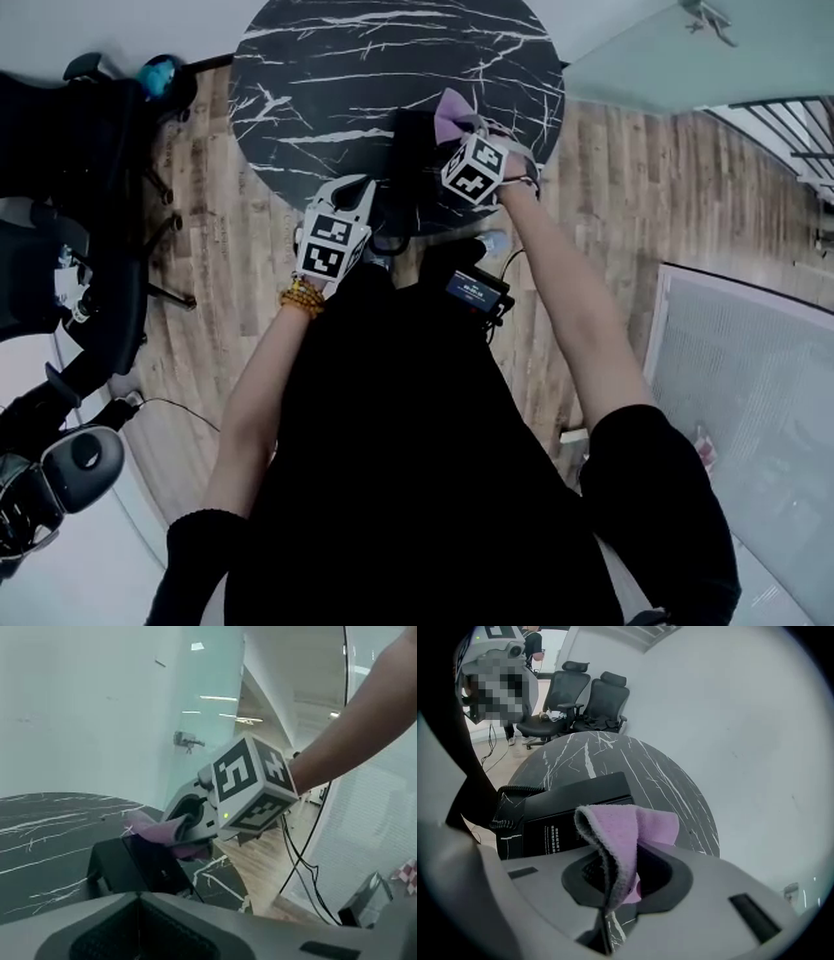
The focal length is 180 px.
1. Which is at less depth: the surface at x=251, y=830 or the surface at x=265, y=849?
surface at x=251, y=830
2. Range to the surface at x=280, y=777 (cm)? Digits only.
19.5
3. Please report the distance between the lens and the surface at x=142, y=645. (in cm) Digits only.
75.3
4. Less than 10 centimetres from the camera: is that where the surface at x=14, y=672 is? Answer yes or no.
No.
